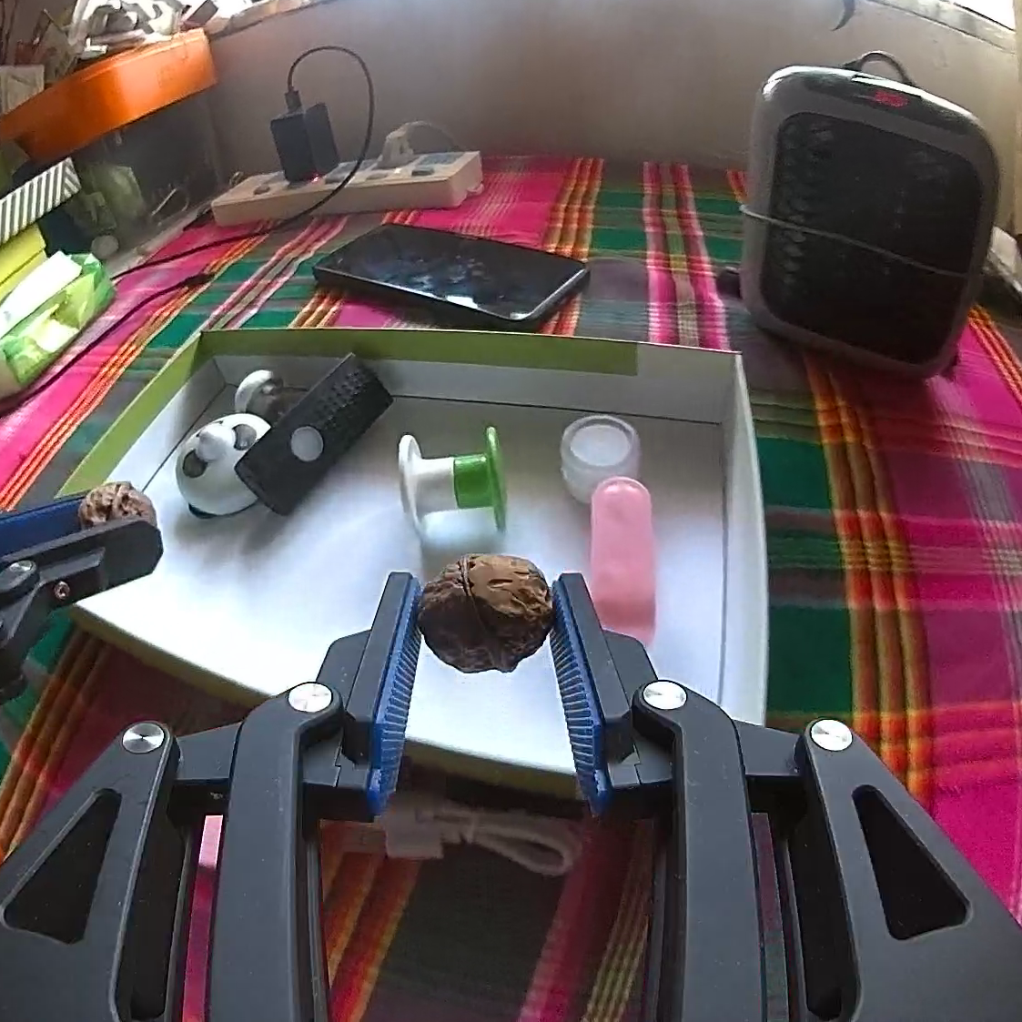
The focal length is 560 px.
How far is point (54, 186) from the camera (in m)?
0.373
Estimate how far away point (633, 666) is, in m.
0.088
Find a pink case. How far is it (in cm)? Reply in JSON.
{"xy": [622, 535], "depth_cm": 15.0}
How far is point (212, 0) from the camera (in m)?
0.413
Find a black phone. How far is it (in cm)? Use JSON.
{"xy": [465, 280], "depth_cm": 29.2}
